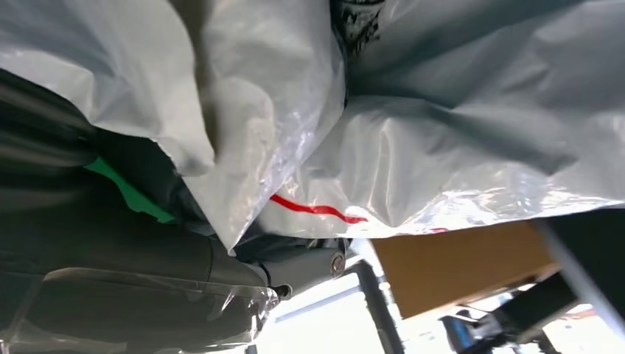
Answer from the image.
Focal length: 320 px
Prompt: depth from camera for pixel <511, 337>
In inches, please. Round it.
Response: 14

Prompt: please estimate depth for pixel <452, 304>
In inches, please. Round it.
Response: 14

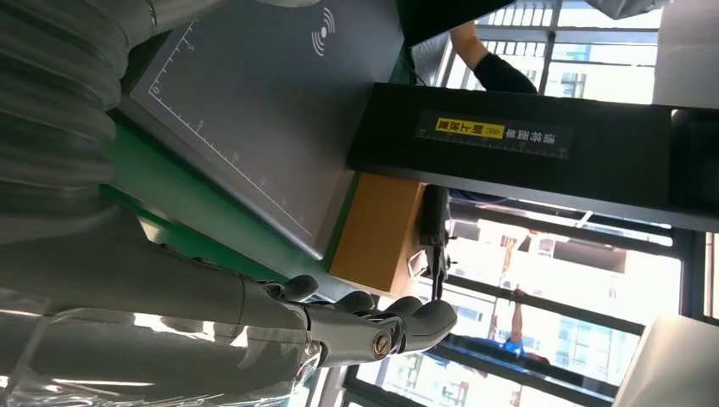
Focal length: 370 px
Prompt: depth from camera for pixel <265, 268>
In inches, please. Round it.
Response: 18

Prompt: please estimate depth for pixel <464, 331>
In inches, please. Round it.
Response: 113

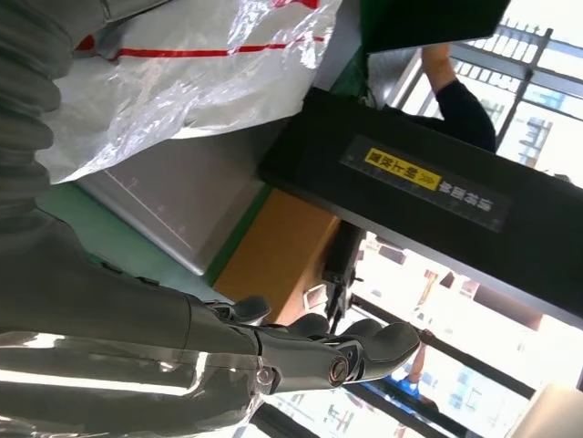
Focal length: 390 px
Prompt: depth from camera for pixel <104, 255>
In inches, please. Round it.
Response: 15

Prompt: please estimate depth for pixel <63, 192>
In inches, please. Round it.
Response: 12

